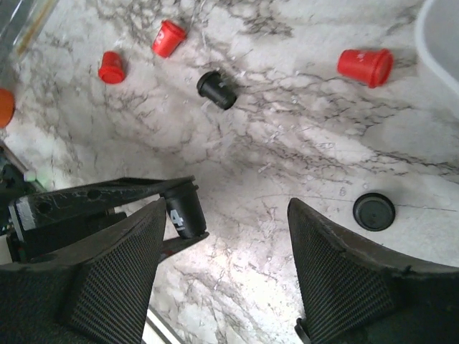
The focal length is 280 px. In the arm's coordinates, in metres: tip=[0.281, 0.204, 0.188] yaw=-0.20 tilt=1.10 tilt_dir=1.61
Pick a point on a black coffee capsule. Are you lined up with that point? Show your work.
Black coffee capsule: pixel (212, 87)
Going straight down, the gripper lands at: (293, 214)
Offset right in the picture ≈ -0.081 m
Offset up in the picture ≈ 0.146 m
Picture right, in the arm's axes = (cos(yaw), sin(yaw)) = (cos(-0.20), sin(-0.20)) = (0.980, -0.199)
Picture up, in the arm's axes = (-sin(yaw), cos(yaw)) = (0.199, 0.980)
Move = offset right × picture right + offset up × picture up = -0.081 × (0.980, -0.199) + 0.146 × (0.199, 0.980) = (-0.050, 0.159) m
Target = tip + move = (0.281, 0.204) + (-0.050, 0.159) = (0.231, 0.363) m
Distance to move = √((-0.050)² + 0.159²) = 0.167 m
Lined up (within 0.02 m)? 0.167 ≥ 0.02, so no
